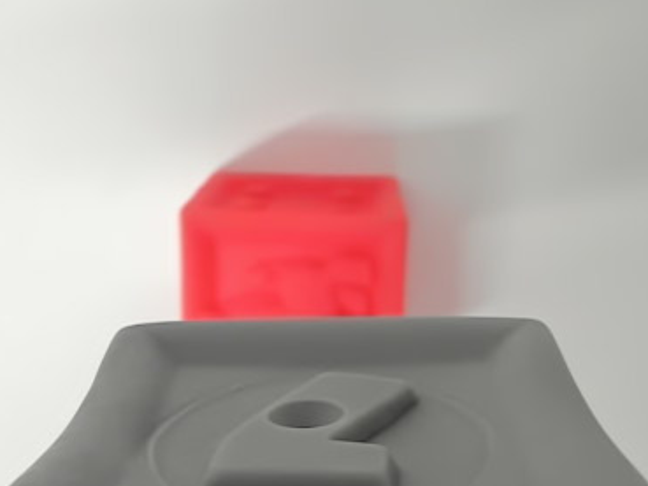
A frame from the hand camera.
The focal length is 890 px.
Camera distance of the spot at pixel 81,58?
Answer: about 10.1 inches
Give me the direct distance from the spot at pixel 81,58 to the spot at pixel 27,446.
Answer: about 4.8 inches
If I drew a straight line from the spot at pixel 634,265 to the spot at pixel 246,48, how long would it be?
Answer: about 5.1 inches
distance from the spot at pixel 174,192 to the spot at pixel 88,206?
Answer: about 1.0 inches
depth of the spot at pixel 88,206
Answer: about 10.4 inches
